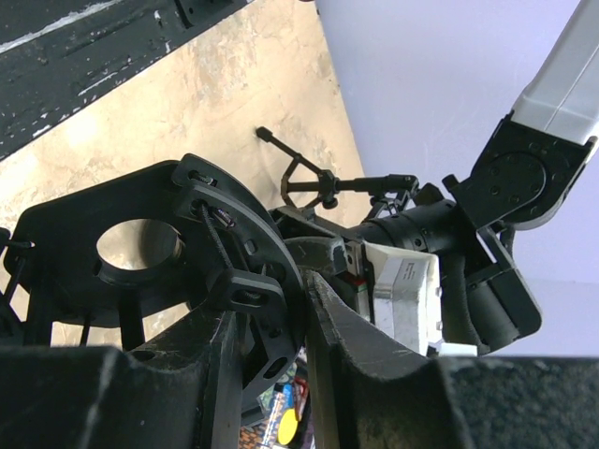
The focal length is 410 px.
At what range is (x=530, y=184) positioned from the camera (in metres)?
0.27

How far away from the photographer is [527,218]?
0.27 m

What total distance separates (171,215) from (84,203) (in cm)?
2.8

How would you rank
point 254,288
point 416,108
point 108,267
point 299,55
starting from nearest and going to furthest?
1. point 254,288
2. point 108,267
3. point 299,55
4. point 416,108

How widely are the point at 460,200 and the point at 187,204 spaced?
221mm

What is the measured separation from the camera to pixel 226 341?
0.304 feet

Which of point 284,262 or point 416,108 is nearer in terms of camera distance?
point 284,262

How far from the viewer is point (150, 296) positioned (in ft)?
0.51

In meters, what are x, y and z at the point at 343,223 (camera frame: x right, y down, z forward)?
(0.086, -0.002, 0.804)

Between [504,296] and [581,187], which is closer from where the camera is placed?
[504,296]

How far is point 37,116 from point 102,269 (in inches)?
9.36

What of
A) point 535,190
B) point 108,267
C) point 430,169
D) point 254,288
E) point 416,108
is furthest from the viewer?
point 430,169

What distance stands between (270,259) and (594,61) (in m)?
0.27

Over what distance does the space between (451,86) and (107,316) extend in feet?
2.44

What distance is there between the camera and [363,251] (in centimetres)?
25.4

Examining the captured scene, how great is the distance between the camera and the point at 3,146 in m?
0.29

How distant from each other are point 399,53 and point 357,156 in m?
0.21

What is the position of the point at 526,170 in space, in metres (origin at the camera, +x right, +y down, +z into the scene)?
(0.148, -0.035, 0.272)

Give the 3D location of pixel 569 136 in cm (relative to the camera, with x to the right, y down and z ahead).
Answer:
(17.2, -5.6, 26.7)

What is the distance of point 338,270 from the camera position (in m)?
0.24

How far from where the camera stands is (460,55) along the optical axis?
2.317ft

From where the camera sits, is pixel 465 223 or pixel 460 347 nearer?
pixel 460 347

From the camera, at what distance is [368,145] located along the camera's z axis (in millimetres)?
896
